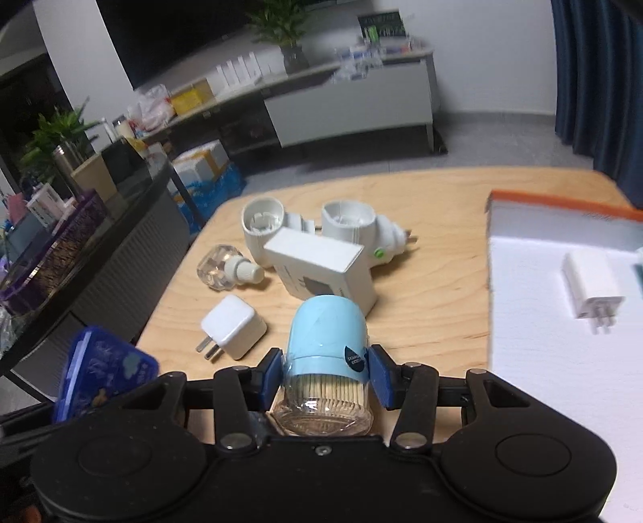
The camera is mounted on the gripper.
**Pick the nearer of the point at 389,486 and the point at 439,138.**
point at 389,486

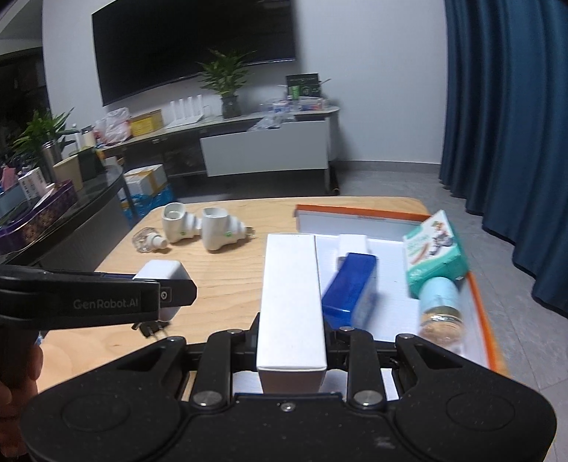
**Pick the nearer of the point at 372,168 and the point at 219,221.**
point at 219,221

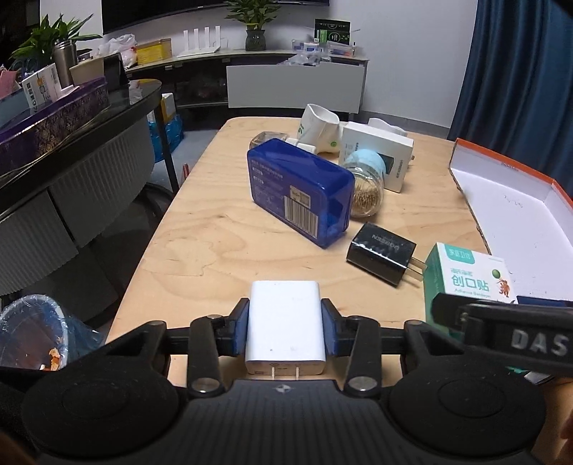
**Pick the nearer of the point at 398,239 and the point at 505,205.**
point at 398,239

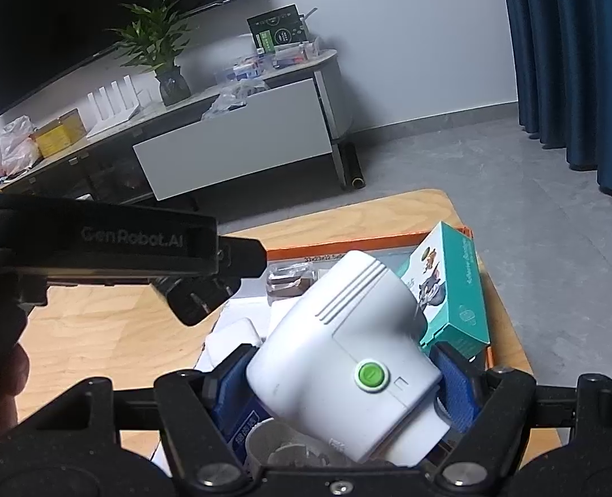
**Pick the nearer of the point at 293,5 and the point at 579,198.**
point at 579,198

